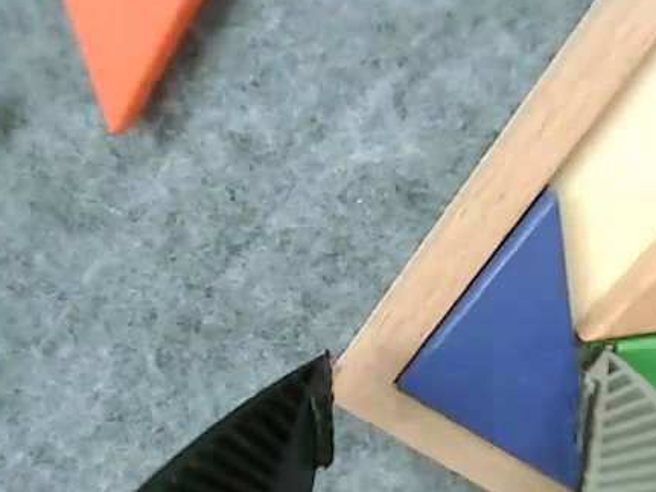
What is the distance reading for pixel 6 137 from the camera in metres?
0.13

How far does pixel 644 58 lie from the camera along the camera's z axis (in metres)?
0.11

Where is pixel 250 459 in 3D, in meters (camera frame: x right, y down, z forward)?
(-0.011, 0.031, 0.100)

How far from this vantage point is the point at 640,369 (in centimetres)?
12.5

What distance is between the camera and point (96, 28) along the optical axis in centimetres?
11.2

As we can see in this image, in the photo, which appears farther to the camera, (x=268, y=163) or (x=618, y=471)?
(x=268, y=163)

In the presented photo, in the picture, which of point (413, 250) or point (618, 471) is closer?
point (618, 471)

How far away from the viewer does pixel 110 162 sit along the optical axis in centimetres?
13.1

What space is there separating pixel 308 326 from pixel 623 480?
6.9 centimetres

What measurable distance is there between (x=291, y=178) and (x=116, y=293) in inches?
1.71

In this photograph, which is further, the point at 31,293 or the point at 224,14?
the point at 31,293

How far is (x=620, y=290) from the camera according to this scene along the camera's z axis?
0.12 metres

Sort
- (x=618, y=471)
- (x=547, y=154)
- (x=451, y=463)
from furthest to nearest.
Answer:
(x=451, y=463)
(x=547, y=154)
(x=618, y=471)

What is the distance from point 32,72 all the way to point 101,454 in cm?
8.3

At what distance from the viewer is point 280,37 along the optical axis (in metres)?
0.12

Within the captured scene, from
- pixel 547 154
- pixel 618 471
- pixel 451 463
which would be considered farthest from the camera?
pixel 451 463

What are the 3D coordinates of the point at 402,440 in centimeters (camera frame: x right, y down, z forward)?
(1.5, 4.0, 13.9)

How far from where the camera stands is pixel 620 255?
12.5cm

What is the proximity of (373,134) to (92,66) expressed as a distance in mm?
48

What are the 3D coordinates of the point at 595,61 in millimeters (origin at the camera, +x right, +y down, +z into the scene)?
(42, -29, 107)

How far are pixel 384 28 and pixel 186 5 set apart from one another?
32mm

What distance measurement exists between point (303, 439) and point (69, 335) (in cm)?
6.1

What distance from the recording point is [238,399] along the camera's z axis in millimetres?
147
